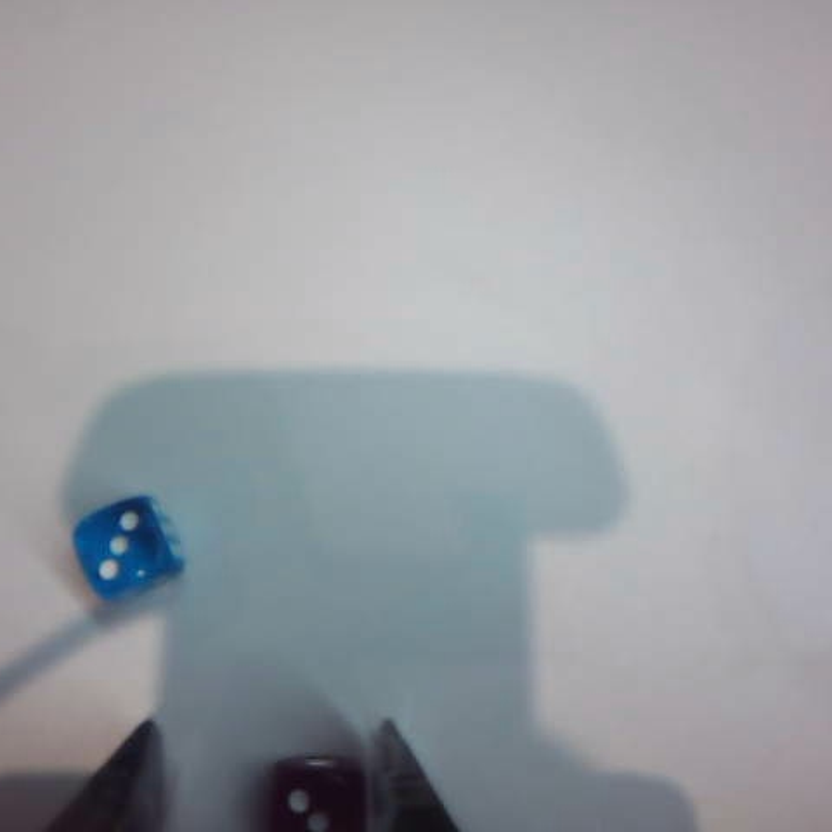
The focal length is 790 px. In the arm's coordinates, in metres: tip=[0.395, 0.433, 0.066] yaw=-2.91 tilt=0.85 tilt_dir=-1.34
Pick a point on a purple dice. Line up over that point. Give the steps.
Purple dice: at (311, 793)
Going straight down, the gripper lands at: (281, 710)
Error right in the image ≈ 0.005 m
Error up in the image ≈ -0.009 m
Image right, in the arm's axes = (cos(yaw), sin(yaw)) = (cos(-2.91), sin(-2.91)) = (-0.973, -0.230)
Image up, in the arm's axes = (-sin(yaw), cos(yaw)) = (0.230, -0.973)
Move = error right × image right + error up × image up = 0.005 × (-0.973, -0.230) + (-0.009) × (0.230, -0.973) = (-0.007, 0.008) m
New position = tip + move = (0.395, 0.433) + (-0.007, 0.008) = (0.388, 0.441) m
Length of the move = √((-0.007)² + 0.008²) = 0.011 m
Lined up before moving (within 0.02 m)? 0.011 < 0.02, so yes
